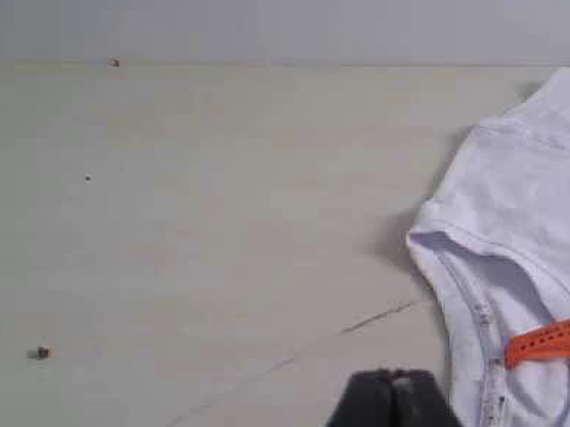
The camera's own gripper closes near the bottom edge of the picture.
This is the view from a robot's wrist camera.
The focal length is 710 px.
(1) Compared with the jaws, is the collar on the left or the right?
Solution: right
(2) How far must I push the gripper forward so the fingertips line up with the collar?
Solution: about 233 mm
